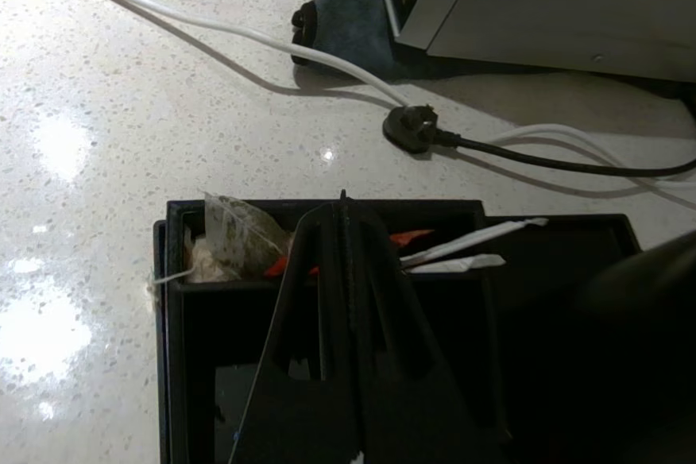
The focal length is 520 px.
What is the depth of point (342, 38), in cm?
38.6
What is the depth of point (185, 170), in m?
0.34
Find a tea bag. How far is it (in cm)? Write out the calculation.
Pixel: (247, 238)
Endpoints: (205, 220), (277, 258)
Span in pixels = √((277 − 205)² + (258 − 220)²) = 81 px
Actual span ≈ 3.6 cm
Distance = focal length × actual span / span in pixels = 520 × 3.6 / 81 = 23.1 cm
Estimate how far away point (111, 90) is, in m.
0.34
